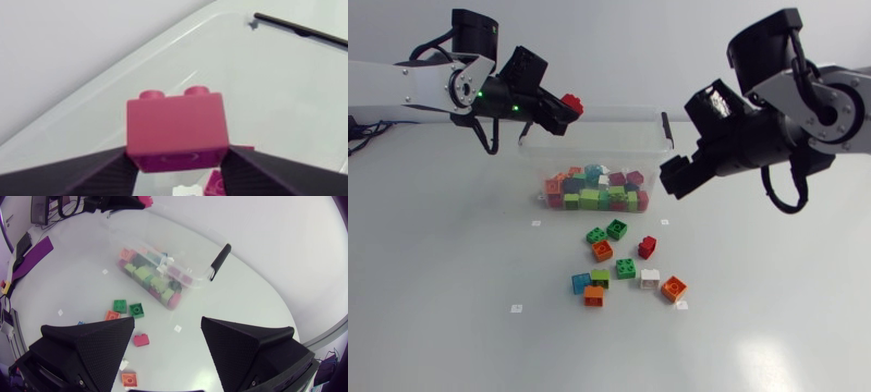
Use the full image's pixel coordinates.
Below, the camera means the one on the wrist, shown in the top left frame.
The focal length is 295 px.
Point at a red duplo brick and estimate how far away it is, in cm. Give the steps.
Pixel: (177, 126)
Edge pixels: (126, 133), (226, 125)
Apparent span = sqrt((226 - 126)**2 + (133 - 125)**2) = 100 px
Actual span ~ 3.4 cm
Depth = focal length * actual span / apparent span = 295 * 3.4 / 100 = 10.0 cm
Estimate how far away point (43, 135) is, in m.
0.188
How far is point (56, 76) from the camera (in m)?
0.491
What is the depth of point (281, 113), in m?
0.300
